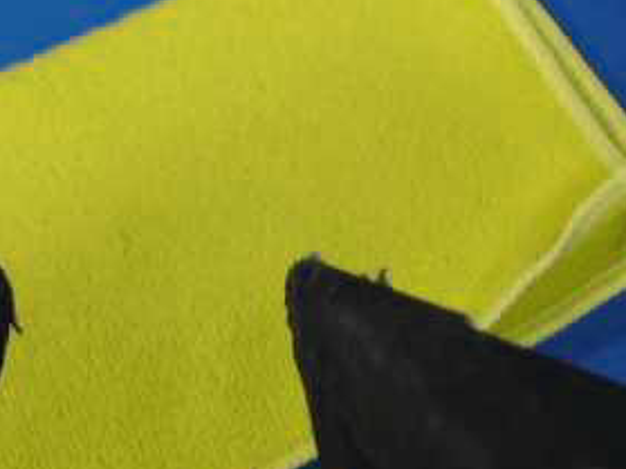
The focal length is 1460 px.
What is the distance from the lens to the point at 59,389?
34.9 cm

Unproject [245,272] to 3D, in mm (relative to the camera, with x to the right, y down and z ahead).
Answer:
(-17, 10, 365)

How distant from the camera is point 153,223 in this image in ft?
1.231

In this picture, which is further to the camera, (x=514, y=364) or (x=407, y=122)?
(x=407, y=122)

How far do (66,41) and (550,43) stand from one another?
14.3 centimetres

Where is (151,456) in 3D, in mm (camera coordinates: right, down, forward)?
(-37, 52, 337)

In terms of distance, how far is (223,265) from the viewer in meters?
0.366

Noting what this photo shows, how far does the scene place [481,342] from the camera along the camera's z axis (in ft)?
0.399

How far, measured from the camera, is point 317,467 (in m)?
0.343

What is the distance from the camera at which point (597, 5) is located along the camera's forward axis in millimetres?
413

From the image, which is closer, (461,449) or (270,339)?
(461,449)

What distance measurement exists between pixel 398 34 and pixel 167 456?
0.136m

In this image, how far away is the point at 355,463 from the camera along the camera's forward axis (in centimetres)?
13.0

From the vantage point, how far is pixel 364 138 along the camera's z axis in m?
0.384

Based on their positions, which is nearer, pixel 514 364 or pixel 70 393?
pixel 514 364

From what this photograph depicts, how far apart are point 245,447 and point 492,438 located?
245 millimetres

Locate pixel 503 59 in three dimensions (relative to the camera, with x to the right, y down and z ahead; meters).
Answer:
(0.050, -0.046, 0.389)

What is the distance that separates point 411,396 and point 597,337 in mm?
256

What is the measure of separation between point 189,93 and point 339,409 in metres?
0.276

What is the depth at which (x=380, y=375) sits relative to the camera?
11.5 cm

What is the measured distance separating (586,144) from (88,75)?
0.449 ft
